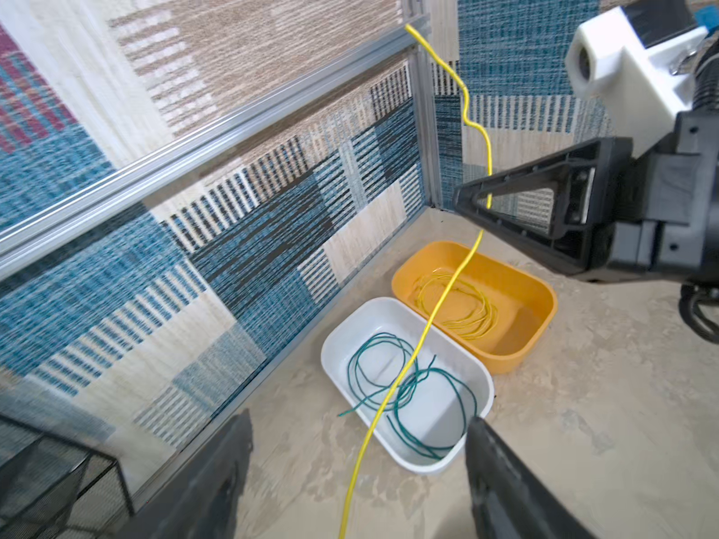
Q1. Roughly how far is the surface at (215, 382) from the surface at (328, 313) in the actual scene? Use a full sentence.
A1. Measured point to point, the surface at (215, 382) and the surface at (328, 313) are 233 millimeters apart.

Q2. Roughly how far is the surface at (342, 232) from the surface at (148, 190) in the actual scene? Use a full sentence.
A2. Measured point to point, the surface at (342, 232) and the surface at (148, 190) are 375 millimeters apart.

Q3. Roughly how far is the surface at (235, 61) from the surface at (681, 278) in the actual scene? Use a full sentence.
A3. Measured point to point, the surface at (235, 61) and the surface at (681, 278) are 484 millimeters apart.

